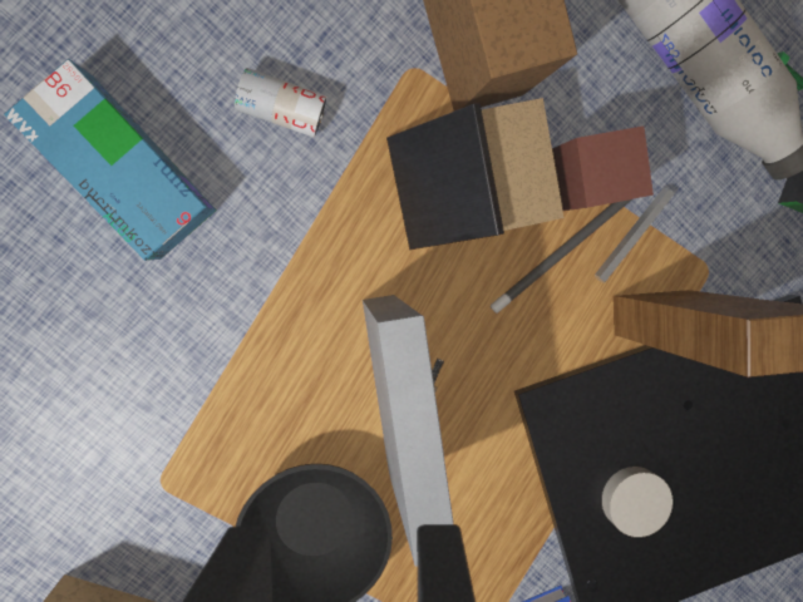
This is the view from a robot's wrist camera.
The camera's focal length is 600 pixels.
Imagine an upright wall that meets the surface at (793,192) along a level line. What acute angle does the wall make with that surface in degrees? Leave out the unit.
0

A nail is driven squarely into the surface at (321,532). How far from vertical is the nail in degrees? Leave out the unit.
0

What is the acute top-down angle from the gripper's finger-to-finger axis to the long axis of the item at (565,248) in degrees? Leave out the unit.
39

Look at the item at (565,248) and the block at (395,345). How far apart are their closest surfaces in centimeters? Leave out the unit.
6

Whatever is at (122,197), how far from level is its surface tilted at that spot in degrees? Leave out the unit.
0

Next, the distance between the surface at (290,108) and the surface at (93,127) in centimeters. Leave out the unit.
11

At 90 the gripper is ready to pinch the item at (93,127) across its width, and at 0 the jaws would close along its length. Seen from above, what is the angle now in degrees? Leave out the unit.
49

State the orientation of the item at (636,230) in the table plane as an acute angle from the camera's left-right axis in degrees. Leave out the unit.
51

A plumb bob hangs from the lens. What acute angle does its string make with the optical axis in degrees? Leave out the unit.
9

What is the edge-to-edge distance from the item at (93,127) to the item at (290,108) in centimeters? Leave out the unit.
5

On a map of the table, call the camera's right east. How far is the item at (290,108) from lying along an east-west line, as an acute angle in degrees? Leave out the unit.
18

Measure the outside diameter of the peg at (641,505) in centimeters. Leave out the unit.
5

